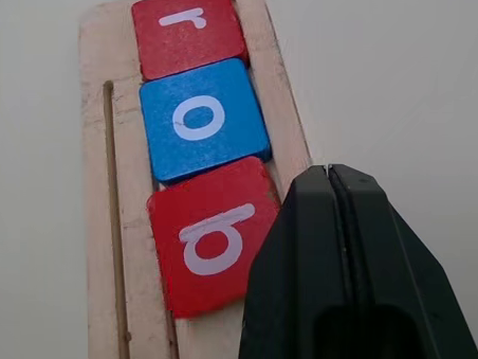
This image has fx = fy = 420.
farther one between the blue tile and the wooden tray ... blue tile
